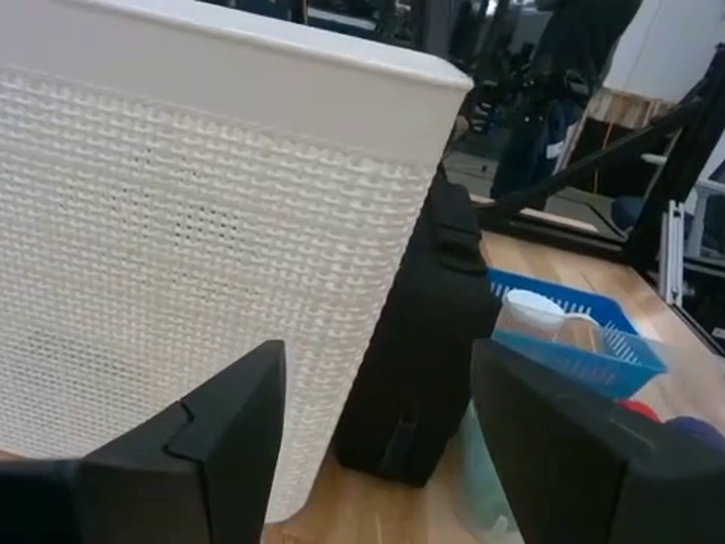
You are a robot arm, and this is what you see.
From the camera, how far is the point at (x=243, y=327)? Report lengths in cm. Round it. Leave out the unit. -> 17
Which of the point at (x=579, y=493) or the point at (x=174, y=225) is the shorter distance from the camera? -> point at (x=579, y=493)
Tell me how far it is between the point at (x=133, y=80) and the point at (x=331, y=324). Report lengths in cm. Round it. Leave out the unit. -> 10
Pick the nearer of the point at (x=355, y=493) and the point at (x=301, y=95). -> point at (x=301, y=95)
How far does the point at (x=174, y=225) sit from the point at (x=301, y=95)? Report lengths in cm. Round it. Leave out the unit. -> 6
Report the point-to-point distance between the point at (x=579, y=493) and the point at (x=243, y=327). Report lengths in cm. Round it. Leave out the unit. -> 13
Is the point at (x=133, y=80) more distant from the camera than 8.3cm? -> Yes
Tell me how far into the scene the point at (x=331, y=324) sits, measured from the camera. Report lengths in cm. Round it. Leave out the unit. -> 17
